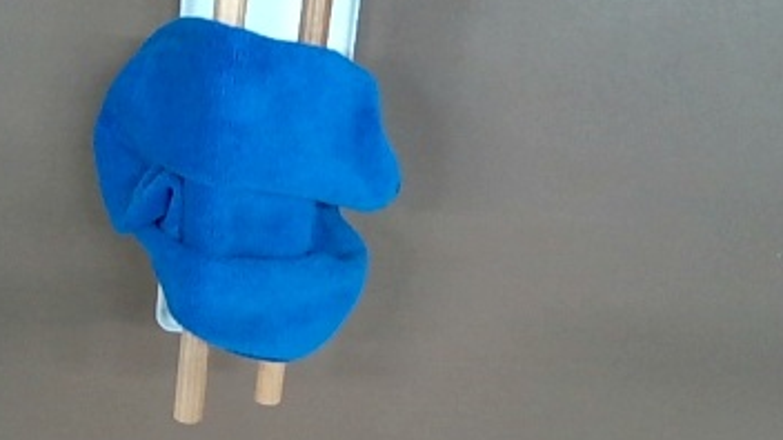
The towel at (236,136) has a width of 0.15 meters.
